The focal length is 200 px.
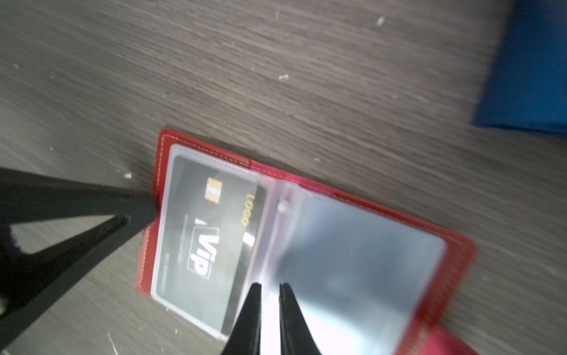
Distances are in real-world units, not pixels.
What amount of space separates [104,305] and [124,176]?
0.11 metres

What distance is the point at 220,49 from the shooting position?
0.10 meters

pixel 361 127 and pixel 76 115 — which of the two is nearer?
pixel 361 127

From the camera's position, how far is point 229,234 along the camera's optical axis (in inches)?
4.29

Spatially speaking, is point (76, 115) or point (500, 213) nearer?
point (500, 213)

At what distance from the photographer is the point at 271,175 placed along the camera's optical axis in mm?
100

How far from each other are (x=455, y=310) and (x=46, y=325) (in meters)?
0.33

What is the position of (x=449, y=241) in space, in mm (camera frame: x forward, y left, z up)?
(83, -74, -24)

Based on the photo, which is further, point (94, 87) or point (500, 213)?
point (94, 87)

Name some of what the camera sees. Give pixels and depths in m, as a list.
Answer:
- desk (306,77): 0.087 m
- dark VIP card (208,243): 0.113 m
- open red card holder (148,255): 0.130 m

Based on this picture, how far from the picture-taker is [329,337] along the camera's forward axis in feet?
0.33

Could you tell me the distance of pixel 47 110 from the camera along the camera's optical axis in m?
0.14

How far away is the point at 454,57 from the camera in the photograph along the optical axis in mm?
73

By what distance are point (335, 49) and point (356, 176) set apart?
0.05 meters

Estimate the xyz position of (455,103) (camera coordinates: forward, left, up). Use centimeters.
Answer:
(7.5, -6.9, 2.6)

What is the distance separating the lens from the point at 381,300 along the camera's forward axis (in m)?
0.09

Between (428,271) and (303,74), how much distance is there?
0.321ft

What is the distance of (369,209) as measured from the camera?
9.0 cm
